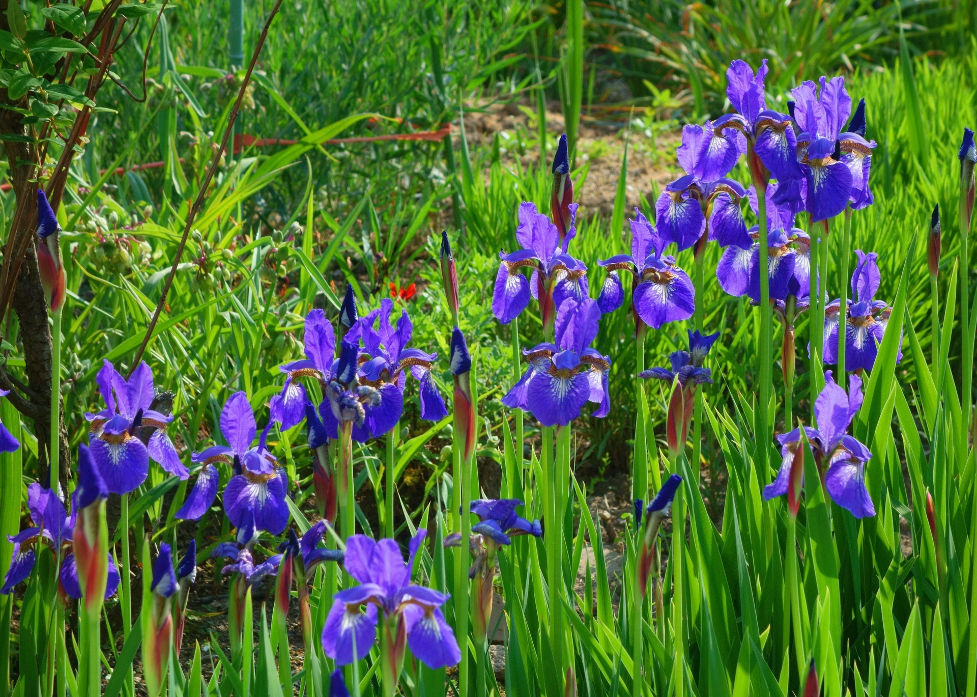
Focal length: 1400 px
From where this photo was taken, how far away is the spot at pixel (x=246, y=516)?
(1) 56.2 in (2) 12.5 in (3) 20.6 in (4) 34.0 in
(4)

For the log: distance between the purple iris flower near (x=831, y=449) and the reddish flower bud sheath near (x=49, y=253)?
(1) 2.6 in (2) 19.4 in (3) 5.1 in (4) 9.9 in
(2)

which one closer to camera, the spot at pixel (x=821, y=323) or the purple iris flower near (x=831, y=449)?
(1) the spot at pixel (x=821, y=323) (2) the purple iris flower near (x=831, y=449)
(2)

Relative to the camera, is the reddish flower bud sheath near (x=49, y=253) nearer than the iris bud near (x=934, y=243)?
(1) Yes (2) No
(1)

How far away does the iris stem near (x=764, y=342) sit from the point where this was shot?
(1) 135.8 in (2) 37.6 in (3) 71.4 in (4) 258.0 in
(2)

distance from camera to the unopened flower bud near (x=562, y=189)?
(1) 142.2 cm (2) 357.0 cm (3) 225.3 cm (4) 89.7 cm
(4)

